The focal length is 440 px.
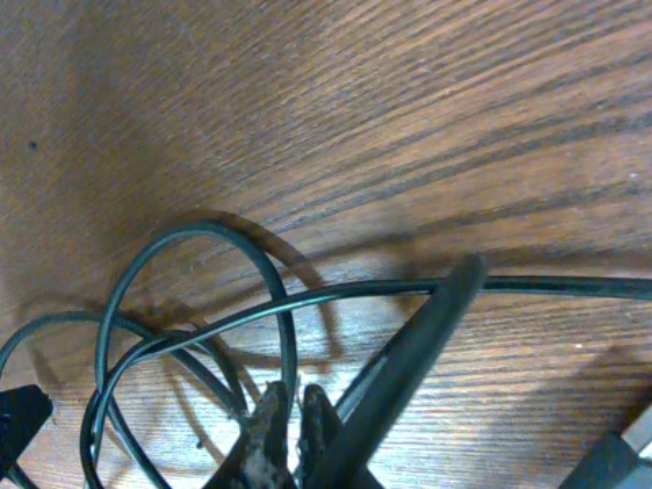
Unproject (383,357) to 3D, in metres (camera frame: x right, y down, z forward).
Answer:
(0.014, 0.028, 0.110)

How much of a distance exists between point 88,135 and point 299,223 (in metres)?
0.09

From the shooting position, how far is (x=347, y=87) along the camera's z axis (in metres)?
0.10

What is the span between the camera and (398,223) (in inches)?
3.98

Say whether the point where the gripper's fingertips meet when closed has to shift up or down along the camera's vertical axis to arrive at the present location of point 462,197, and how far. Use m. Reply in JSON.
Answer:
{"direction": "up", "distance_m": 0.044}

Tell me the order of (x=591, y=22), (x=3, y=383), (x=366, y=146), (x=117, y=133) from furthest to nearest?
(x=3, y=383) > (x=117, y=133) > (x=366, y=146) > (x=591, y=22)

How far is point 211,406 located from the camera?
14.8 centimetres

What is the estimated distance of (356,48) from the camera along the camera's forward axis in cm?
9.6

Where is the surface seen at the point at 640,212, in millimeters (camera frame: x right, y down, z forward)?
(55, -6, 80)

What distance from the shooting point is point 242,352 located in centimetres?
13.5

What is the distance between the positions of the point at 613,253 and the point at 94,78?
5.80 inches

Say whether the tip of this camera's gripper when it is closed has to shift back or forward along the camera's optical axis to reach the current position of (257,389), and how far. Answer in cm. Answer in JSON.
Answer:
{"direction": "forward", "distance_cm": 4.1}

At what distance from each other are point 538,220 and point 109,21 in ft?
0.42

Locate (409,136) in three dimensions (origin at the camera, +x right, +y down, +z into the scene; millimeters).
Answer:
(18, -23, 95)

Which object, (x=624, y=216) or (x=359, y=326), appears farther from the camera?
(x=359, y=326)

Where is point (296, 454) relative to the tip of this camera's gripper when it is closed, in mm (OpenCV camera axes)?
(-3, 29, 38)

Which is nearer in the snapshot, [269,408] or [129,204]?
[269,408]

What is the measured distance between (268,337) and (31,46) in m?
0.13

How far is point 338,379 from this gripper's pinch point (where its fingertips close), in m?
0.03

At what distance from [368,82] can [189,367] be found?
0.346 ft

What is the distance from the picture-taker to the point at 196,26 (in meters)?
0.11

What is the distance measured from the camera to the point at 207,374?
0.465 ft

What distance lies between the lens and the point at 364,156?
10.1cm

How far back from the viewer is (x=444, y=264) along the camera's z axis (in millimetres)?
99

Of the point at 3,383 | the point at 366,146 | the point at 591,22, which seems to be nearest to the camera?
the point at 591,22

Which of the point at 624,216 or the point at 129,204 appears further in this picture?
the point at 129,204

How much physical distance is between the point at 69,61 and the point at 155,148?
0.150 feet
